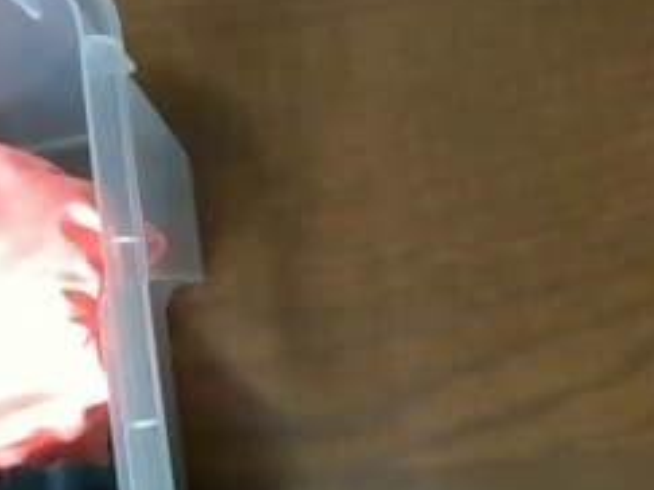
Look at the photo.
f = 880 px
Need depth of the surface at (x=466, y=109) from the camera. 14.5in
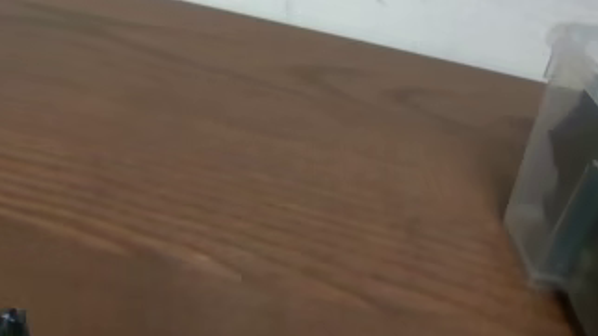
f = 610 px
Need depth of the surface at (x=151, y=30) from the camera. 21.3in
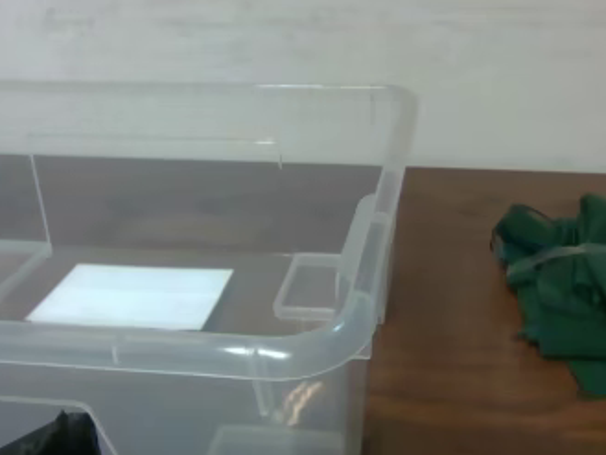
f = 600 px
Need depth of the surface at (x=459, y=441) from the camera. 11.8in
